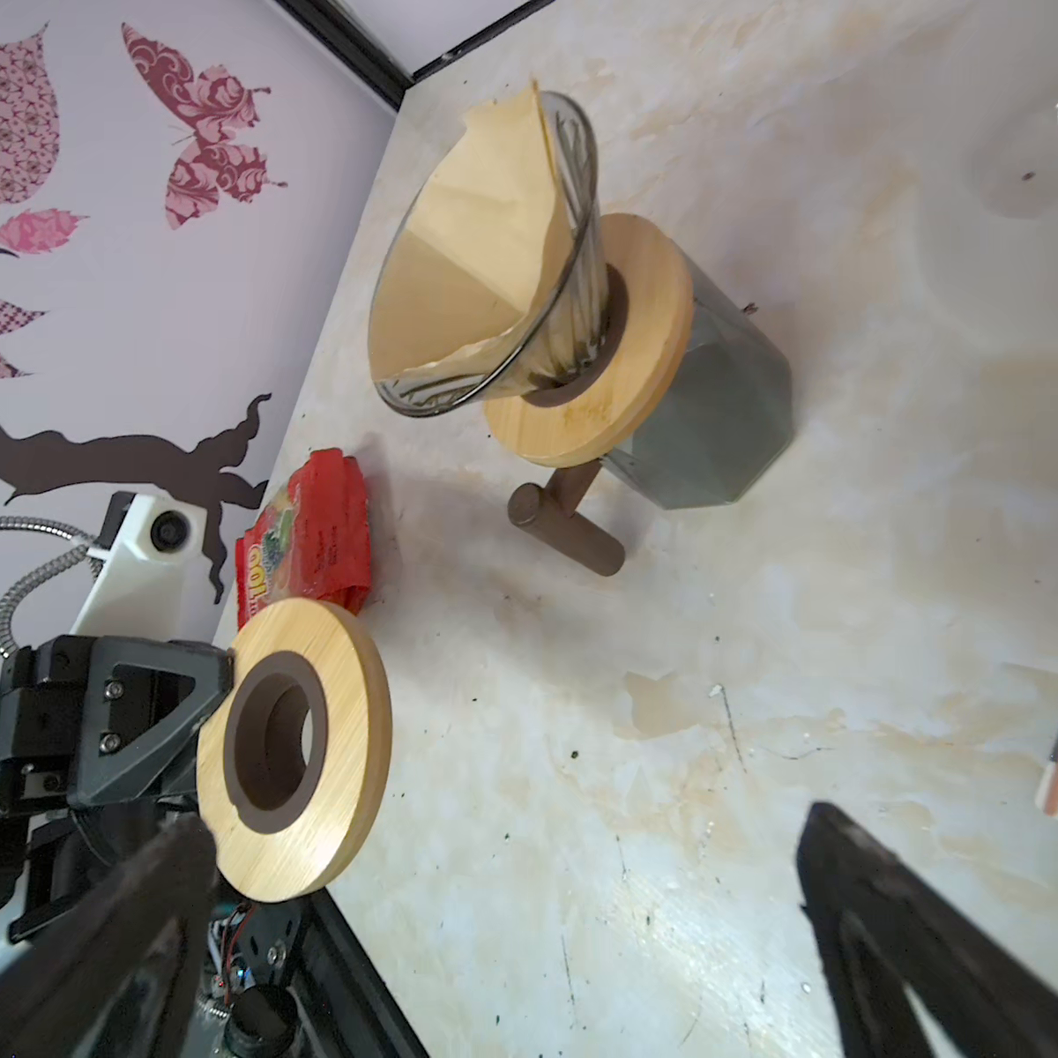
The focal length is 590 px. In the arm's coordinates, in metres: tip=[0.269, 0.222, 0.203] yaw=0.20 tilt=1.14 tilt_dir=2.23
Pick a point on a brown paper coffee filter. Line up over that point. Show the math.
Brown paper coffee filter: at (472, 270)
Going straight down, the gripper lands at: (857, 832)
Gap right in the image ≈ -0.053 m
Gap up in the image ≈ 0.193 m
Image right, in the arm's axes = (cos(yaw), sin(yaw)) = (cos(0.20), sin(0.20)) = (0.980, 0.199)
Image up, in the arm's axes = (-sin(yaw), cos(yaw)) = (-0.199, 0.980)
Move = gap right × image right + gap up × image up = -0.053 × (0.980, 0.199) + 0.193 × (-0.199, 0.980) = (-0.090, 0.179) m
Goal = tip + move = (0.269, 0.222) + (-0.090, 0.179) = (0.179, 0.401) m
Distance to move = √((-0.090)² + 0.179²) = 0.200 m
Lined up already (within 0.02 m)? 0.200 ≥ 0.02, so no
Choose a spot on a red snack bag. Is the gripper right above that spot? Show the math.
Red snack bag: at (301, 553)
Going straight down, the gripper lands at: (857, 832)
Gap right in the image ≈ -0.342 m
Gap up in the image ≈ 0.190 m
Image right, in the arm's axes = (cos(yaw), sin(yaw)) = (cos(0.20), sin(0.20)) = (0.980, 0.199)
Image up, in the arm's axes = (-sin(yaw), cos(yaw)) = (-0.199, 0.980)
Move = gap right × image right + gap up × image up = -0.342 × (0.980, 0.199) + 0.190 × (-0.199, 0.980) = (-0.373, 0.118) m
Goal = tip + move = (0.269, 0.222) + (-0.373, 0.118) = (-0.104, 0.340) m
Distance to move = √((-0.373)² + 0.118²) = 0.391 m
Lined up (within 0.02 m)? 0.391 ≥ 0.02, so no
